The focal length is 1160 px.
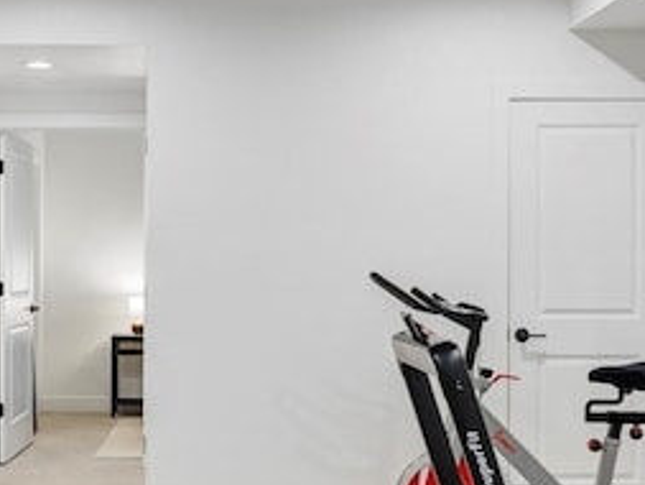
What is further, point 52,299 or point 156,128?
point 52,299

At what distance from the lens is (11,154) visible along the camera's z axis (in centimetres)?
699

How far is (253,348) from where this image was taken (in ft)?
17.6

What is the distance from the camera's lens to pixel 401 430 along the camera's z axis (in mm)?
5399

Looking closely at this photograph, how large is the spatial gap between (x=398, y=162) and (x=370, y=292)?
0.61 meters

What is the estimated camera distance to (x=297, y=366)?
212 inches

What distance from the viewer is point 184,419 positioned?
5.32 meters

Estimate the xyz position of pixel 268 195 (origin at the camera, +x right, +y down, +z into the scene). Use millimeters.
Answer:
(-252, -217, 5392)

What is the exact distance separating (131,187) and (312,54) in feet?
13.4

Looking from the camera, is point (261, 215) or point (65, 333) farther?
point (65, 333)

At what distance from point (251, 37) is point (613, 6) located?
1.56 metres

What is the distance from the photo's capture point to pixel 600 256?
555cm

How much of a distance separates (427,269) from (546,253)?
55 centimetres

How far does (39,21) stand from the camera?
5.28 meters

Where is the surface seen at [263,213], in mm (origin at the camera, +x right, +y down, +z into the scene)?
(-275, -134, 5386)

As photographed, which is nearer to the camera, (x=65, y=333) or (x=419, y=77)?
(x=419, y=77)

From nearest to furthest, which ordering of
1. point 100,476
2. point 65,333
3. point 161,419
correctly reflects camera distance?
point 161,419 < point 100,476 < point 65,333

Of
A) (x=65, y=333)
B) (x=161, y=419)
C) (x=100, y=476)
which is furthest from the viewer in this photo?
(x=65, y=333)

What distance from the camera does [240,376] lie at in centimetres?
536

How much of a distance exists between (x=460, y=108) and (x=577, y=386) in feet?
4.55

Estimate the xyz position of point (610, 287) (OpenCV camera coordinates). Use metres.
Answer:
(1.31, 0.21, 5.54)

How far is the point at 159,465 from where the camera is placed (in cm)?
529

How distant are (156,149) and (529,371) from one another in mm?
1989
